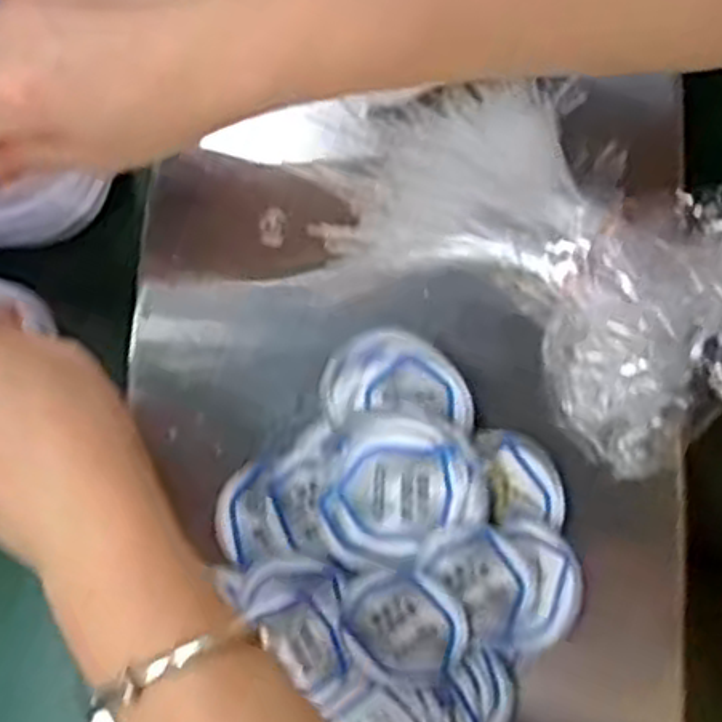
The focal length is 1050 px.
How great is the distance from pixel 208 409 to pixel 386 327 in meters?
0.084

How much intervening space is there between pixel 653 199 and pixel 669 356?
2.63 inches

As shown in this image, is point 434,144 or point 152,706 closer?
point 152,706

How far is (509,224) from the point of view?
442 mm

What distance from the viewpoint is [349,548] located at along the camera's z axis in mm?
413

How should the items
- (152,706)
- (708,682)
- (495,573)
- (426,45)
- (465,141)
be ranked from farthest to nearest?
(708,682) → (465,141) → (495,573) → (426,45) → (152,706)

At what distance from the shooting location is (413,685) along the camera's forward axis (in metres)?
0.409

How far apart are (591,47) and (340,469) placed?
183 mm

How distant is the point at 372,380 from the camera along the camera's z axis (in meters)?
0.429

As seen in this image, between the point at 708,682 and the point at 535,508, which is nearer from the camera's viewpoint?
the point at 535,508

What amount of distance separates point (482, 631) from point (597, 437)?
0.091 m

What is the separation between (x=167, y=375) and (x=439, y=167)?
148 mm

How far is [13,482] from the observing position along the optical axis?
0.338m

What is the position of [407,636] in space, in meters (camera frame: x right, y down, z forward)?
(0.018, 0.105, 0.406)

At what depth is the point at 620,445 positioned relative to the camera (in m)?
0.429

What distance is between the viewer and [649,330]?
0.426 metres

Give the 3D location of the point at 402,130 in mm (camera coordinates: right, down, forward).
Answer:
(18, -101, 459)

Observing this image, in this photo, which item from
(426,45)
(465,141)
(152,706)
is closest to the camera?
(152,706)

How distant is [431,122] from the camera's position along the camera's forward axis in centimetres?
45.6

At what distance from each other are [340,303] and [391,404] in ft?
0.186

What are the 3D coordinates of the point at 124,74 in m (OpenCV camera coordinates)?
(-0.082, -0.100, 0.363)

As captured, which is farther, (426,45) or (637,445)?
(637,445)

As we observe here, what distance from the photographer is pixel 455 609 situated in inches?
15.80
